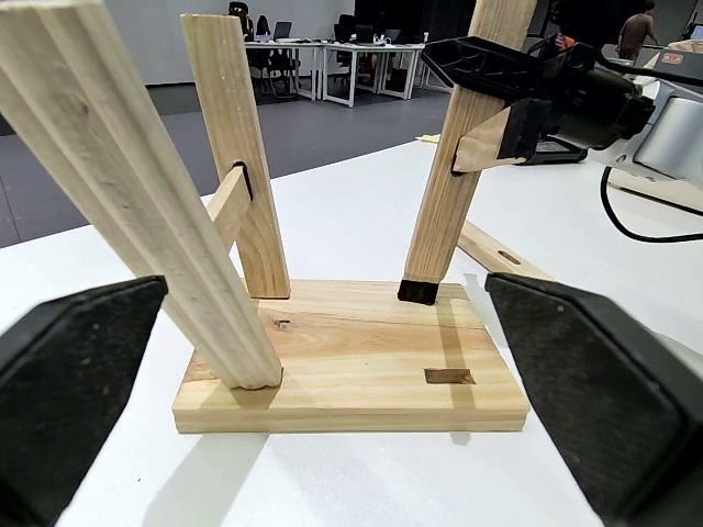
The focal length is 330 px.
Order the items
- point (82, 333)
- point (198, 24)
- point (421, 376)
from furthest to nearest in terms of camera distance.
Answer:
point (421, 376), point (198, 24), point (82, 333)

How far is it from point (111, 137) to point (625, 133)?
0.962 ft

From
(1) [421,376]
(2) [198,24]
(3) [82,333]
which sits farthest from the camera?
(1) [421,376]

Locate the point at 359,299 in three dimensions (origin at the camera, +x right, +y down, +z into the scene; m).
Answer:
(0.011, 0.021, 0.301)

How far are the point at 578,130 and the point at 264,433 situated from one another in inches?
11.73

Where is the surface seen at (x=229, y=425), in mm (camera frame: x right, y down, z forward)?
(-77, 97, 216)

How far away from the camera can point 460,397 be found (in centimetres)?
22.4

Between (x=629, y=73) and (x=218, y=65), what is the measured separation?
265 millimetres

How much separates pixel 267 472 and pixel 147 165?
0.591 feet

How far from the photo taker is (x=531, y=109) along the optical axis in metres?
0.164

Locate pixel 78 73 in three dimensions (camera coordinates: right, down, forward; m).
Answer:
(-0.070, -0.053, 0.085)

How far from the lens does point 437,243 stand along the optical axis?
27.0 cm

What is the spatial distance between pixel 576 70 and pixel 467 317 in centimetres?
18.7

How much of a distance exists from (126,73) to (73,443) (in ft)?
0.309

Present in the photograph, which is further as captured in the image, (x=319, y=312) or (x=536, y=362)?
(x=319, y=312)

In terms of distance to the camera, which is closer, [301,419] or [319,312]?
[301,419]

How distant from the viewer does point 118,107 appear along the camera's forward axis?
9.4 cm

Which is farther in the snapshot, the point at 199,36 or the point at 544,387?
the point at 199,36

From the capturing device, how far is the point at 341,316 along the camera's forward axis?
28.1cm

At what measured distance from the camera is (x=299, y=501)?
0.617 ft

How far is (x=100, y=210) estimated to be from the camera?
11.1 centimetres

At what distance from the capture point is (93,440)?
0.229ft

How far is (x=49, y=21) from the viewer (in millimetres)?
76
